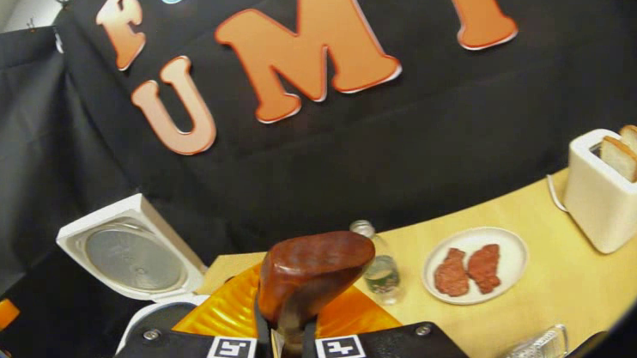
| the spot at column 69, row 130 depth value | 29 inches. |
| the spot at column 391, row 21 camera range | 20 inches. |
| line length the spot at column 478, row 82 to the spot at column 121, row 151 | 50 inches. |
